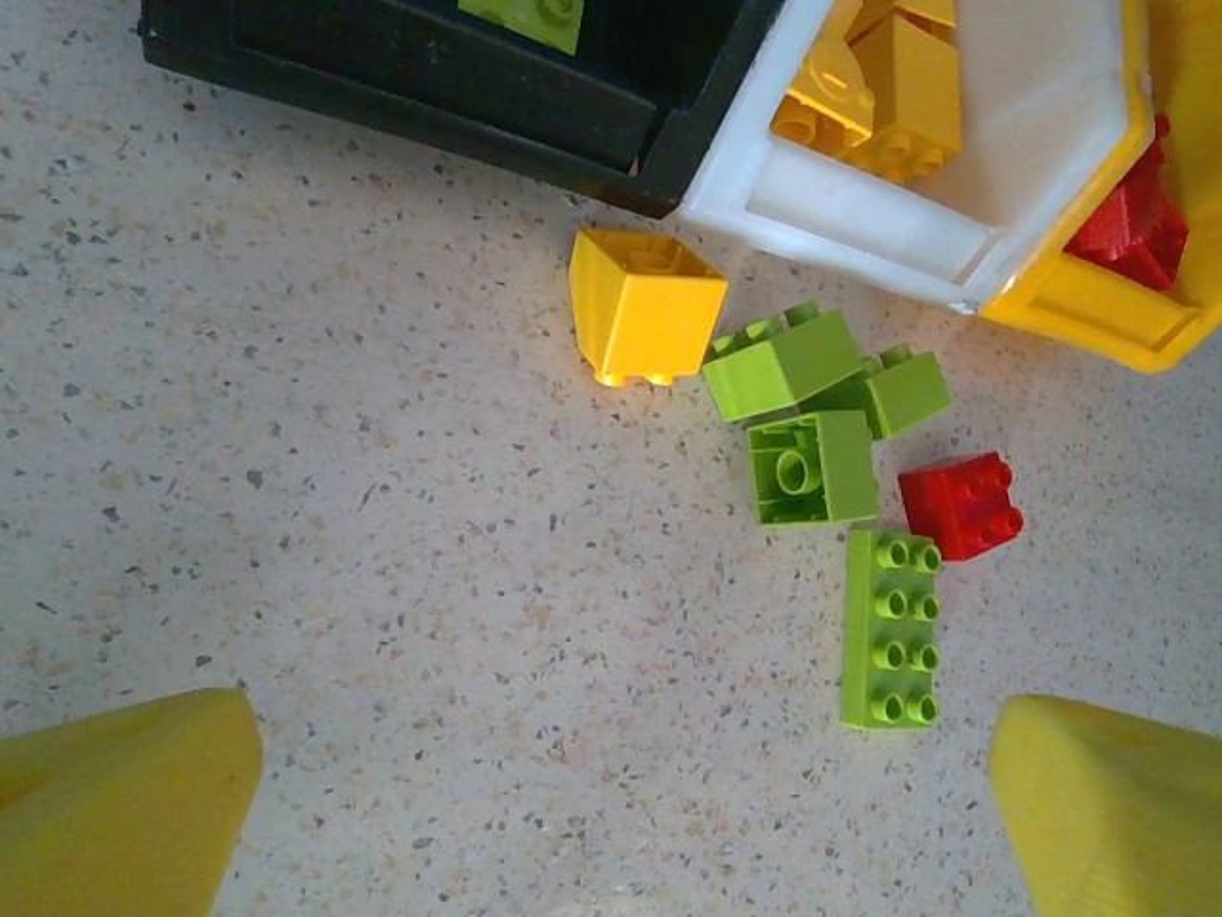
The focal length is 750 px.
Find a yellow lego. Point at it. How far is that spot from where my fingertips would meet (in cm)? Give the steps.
Where the fingertips would meet: pixel (621, 730), depth: about 9.3 cm
Yellow lego: pixel (644, 306), depth: about 18.9 cm
Forward = object depth - fingertip depth = 18.9 - 9.3 = 9.6 cm
Right of the fingertips: about 0.7 cm
Down from the fingertips: about -7.2 cm
Distance = sqrt(forward^2 + right^2 + down^2) = sqrt(9.6^2 + 0.7^2 + (-7.2)^2) = 12.0 cm
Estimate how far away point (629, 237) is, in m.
0.209
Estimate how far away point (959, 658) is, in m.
0.268
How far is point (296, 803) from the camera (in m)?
0.161
